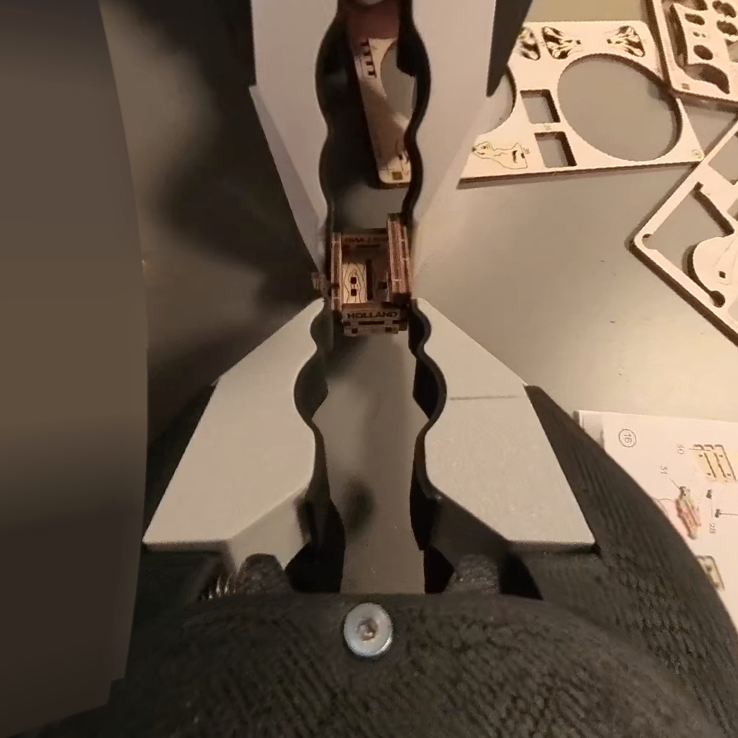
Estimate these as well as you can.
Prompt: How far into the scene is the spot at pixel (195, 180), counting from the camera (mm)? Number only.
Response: 167

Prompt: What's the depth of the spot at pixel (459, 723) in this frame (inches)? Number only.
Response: 1.8

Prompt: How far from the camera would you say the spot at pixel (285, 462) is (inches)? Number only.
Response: 3.1

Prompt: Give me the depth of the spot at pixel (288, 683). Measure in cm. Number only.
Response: 4.8

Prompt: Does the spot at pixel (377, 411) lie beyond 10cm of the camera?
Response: yes

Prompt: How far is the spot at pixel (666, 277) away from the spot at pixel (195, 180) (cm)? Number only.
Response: 20.9

